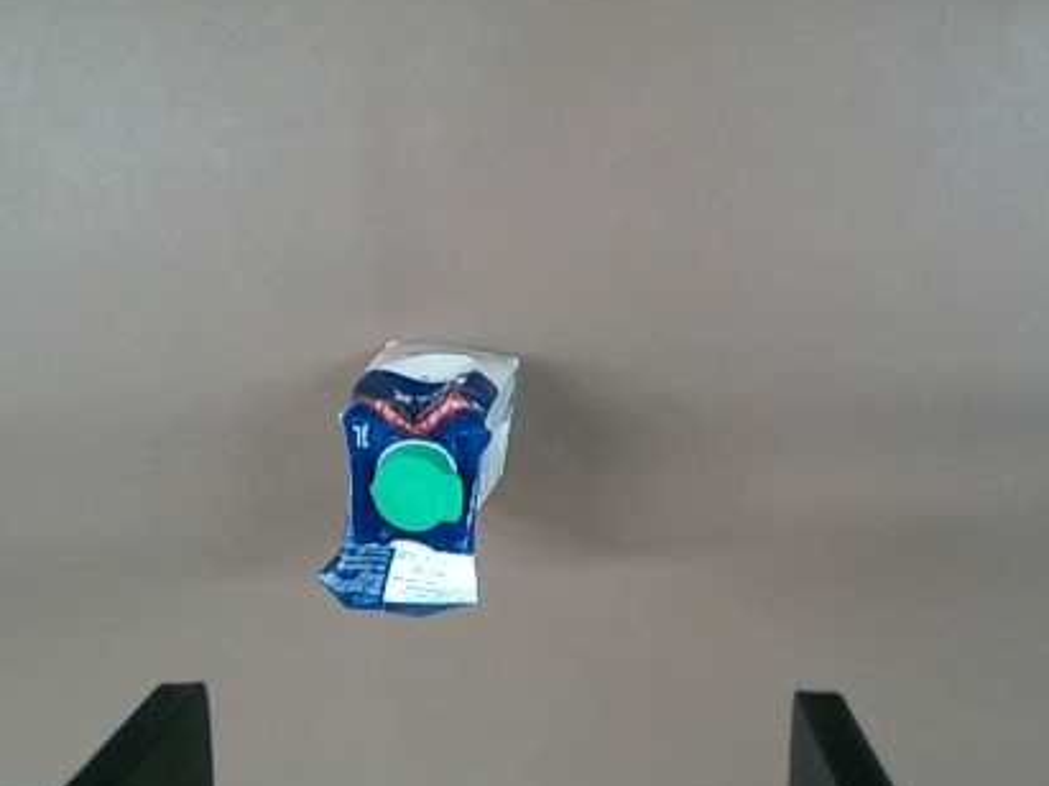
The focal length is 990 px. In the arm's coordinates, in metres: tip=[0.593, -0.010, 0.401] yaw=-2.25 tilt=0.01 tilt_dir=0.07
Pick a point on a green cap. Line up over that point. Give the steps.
Green cap: pixel (419, 481)
Spot straight below the gripper: (554, 385)
Error right in the image ≈ -0.048 m
Error up in the image ≈ -0.009 m
Image right, in the arm's axes = (cos(yaw), sin(yaw)) = (cos(-2.25), sin(-2.25)) = (-0.628, -0.778)
Image up, in the arm's axes = (-sin(yaw), cos(yaw)) = (0.778, -0.628)
Move = error right × image right + error up × image up = -0.048 × (-0.628, -0.778) + (-0.009) × (0.778, -0.628) = (0.023, 0.043) m
Target = tip + move = (0.593, -0.010) + (0.023, 0.043) = (0.616, 0.033) m
Length of the move = √(0.023² + 0.043²) = 0.049 m
Already lined up (within 0.02 m)? 0.049 ≥ 0.02, so no
